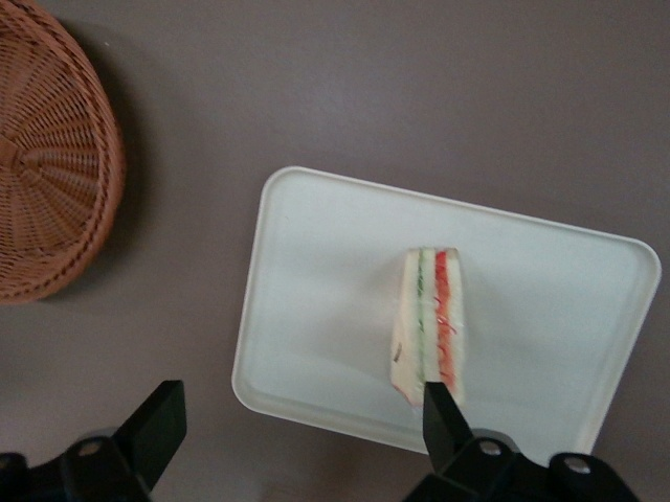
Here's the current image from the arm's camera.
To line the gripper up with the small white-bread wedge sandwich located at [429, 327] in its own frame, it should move 9.9 cm to the right and 5.0 cm down.
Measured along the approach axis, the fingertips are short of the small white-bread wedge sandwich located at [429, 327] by 21.0 cm.
